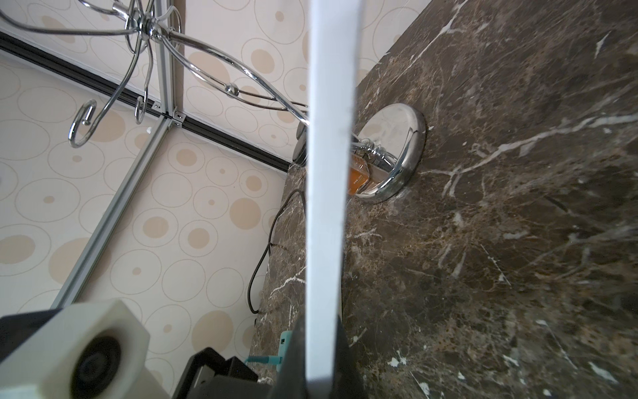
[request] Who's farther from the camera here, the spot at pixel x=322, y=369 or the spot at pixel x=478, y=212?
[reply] the spot at pixel x=478, y=212
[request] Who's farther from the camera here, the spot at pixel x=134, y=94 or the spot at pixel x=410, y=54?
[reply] the spot at pixel x=134, y=94
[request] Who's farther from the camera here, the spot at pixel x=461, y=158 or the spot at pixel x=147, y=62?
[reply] the spot at pixel x=147, y=62
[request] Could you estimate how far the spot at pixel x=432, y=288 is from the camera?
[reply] 21.6 centimeters
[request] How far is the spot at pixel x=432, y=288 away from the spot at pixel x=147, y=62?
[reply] 79.0 centimeters
